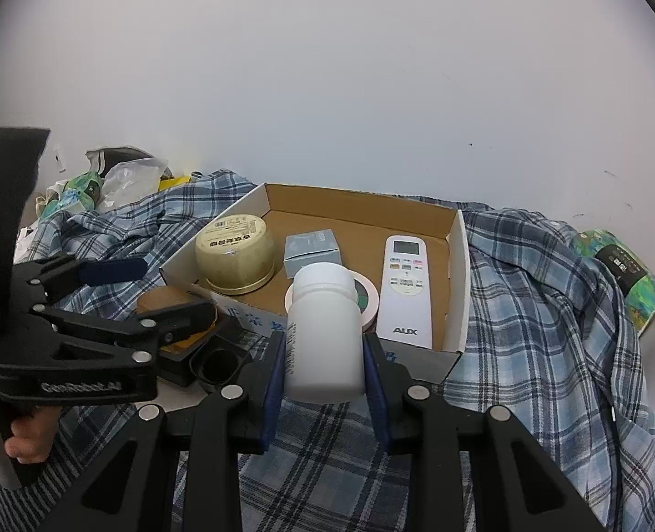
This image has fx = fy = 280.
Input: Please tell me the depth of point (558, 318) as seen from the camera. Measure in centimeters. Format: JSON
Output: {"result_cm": 18.6}
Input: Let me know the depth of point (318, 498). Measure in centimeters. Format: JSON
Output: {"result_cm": 11.3}
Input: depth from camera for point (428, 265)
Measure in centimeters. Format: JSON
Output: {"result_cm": 26.3}
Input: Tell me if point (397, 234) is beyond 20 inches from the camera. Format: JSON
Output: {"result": false}
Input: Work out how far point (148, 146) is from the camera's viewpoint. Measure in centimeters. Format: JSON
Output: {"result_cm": 45.2}
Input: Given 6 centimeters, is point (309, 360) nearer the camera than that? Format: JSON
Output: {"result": false}
